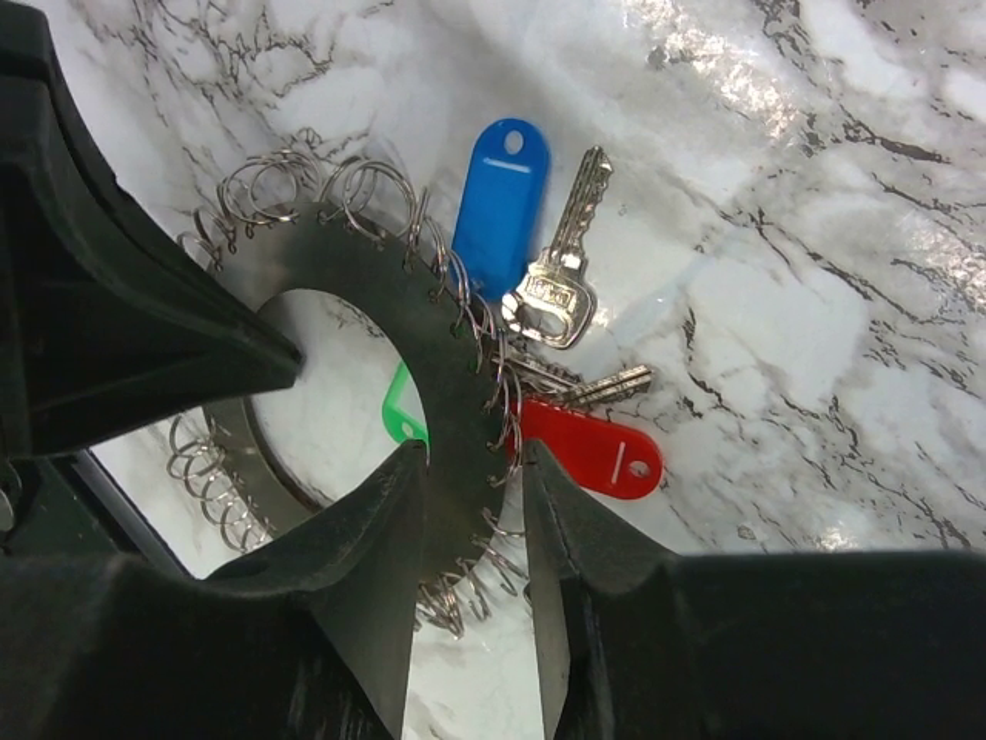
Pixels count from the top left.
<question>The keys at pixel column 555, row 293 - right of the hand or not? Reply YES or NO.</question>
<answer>YES</answer>
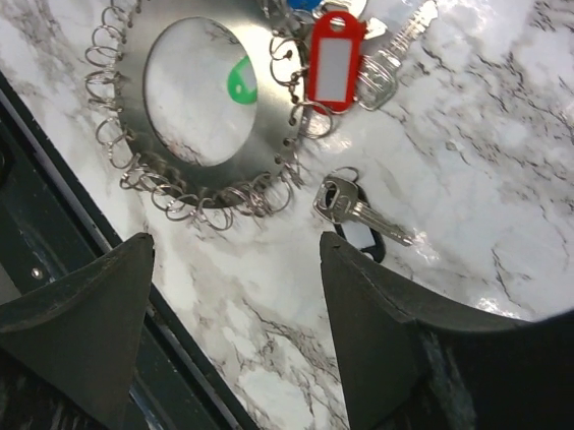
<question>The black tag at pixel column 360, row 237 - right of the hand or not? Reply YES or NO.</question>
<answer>YES</answer>
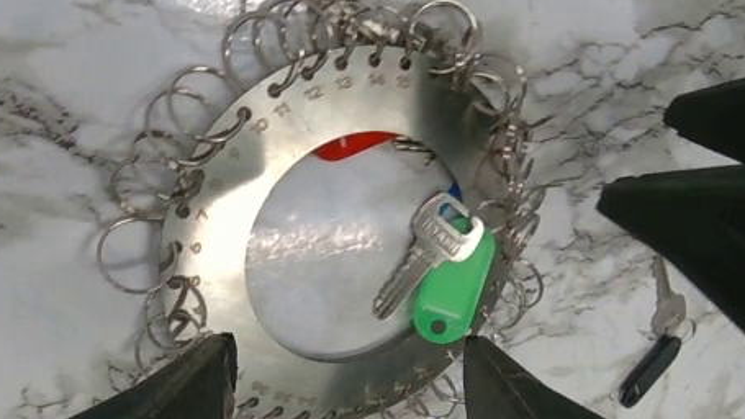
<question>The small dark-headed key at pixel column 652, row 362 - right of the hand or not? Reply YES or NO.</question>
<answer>YES</answer>
